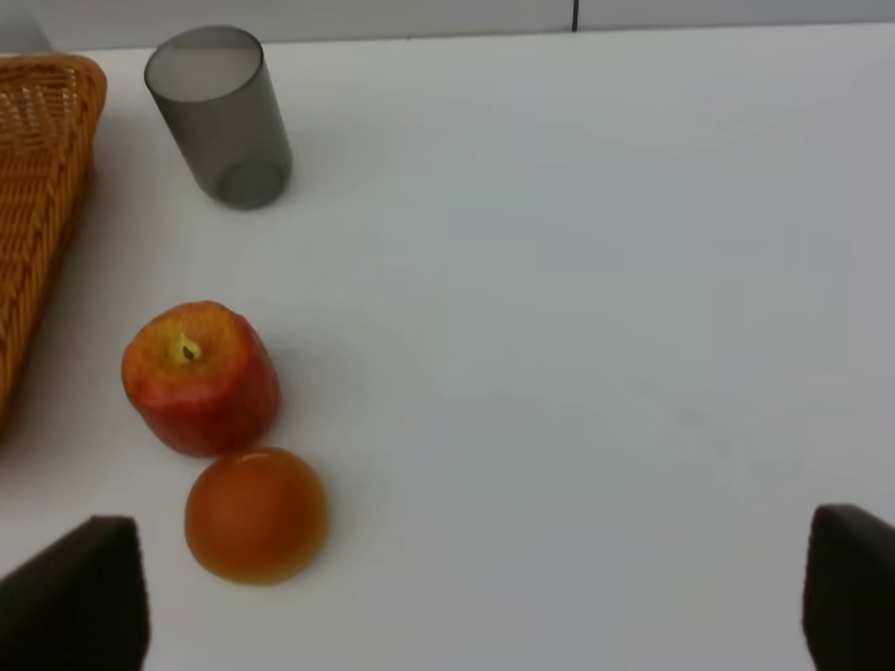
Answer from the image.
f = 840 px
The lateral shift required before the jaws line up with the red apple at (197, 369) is 12.2 centimetres to the left.
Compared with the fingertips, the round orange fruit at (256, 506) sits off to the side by 8.9 centimetres to the left.
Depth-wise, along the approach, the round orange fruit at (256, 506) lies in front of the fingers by 22.4 centimetres.
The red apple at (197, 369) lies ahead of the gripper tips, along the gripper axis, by 26.8 centimetres.
